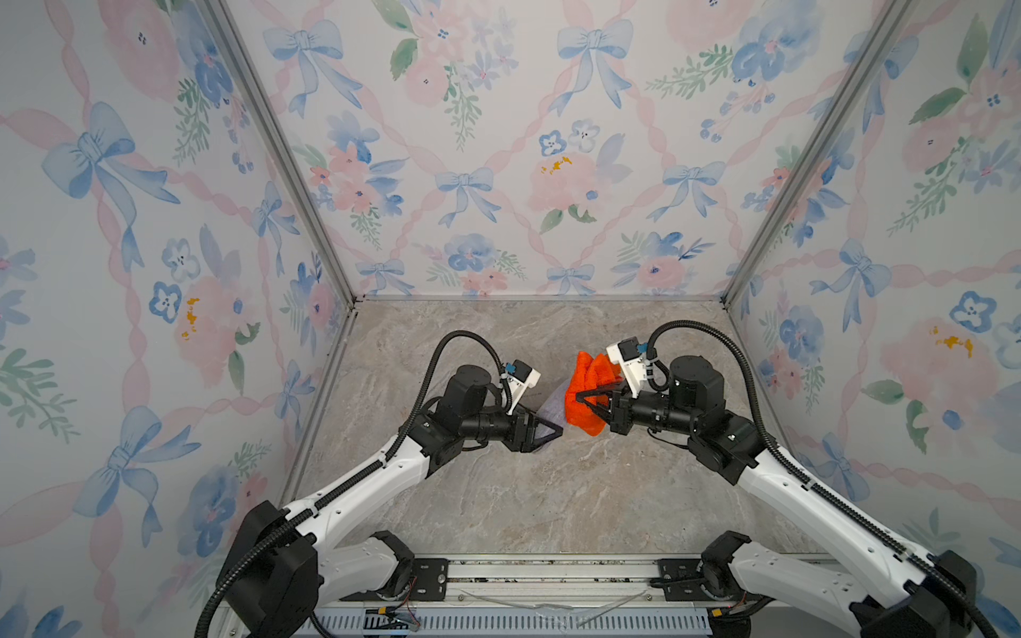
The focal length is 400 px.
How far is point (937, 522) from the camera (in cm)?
64.4
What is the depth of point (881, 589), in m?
0.41
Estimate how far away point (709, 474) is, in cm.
89.2
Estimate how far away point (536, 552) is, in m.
0.80
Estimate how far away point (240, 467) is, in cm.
77.9
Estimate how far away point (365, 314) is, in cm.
120.3
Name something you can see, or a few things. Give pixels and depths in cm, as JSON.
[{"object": "aluminium base rail", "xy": [504, 595], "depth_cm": 74.7}]
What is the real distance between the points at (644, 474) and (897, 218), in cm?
68.0
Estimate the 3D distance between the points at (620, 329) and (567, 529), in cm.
57.4
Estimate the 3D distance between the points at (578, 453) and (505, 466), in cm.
17.1
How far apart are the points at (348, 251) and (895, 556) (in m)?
1.23
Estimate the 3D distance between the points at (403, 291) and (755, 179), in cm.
101.4
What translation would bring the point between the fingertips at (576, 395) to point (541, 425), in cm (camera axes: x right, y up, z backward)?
-5.7, -6.5, -5.9
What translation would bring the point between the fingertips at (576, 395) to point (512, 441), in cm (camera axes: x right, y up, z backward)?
-11.1, -7.0, 4.2
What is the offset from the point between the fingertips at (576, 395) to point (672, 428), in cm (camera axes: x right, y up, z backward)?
13.5, -3.7, 8.9
